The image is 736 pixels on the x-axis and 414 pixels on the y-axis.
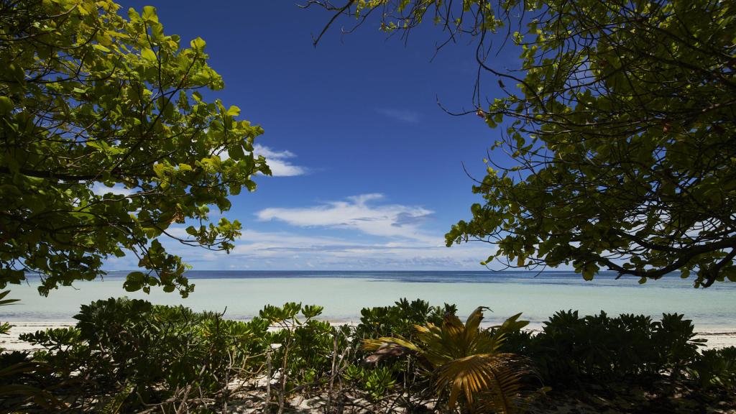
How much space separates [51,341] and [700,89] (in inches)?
279

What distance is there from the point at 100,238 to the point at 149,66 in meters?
1.45

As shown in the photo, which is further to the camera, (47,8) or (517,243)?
(517,243)

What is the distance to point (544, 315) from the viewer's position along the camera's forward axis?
586 inches

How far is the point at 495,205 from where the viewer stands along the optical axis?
435cm

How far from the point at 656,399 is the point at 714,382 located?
2.85ft

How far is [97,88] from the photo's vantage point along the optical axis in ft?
7.68

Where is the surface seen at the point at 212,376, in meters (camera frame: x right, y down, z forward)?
(-1.66, 1.81, 3.38)

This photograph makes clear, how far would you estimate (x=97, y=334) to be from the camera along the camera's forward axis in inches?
140

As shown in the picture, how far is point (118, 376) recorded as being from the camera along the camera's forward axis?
3.63 metres

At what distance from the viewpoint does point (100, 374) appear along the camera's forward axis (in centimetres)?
360

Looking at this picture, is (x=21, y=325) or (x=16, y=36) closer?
(x=16, y=36)

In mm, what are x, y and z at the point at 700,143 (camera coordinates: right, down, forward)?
(2707, -518, 2578)

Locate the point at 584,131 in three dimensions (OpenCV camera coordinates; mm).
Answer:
(1870, -648, 2732)

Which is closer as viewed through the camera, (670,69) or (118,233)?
(670,69)

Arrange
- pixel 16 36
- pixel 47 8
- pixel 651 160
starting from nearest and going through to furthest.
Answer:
pixel 47 8
pixel 16 36
pixel 651 160

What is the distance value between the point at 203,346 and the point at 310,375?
1.31 m

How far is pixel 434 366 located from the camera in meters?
3.17

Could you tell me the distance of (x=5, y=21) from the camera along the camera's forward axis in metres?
2.21

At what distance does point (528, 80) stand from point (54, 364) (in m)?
5.95

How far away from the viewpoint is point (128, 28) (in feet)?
7.69

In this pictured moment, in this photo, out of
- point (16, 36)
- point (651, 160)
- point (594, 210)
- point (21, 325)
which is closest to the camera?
point (16, 36)

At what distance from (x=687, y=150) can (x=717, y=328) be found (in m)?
14.8
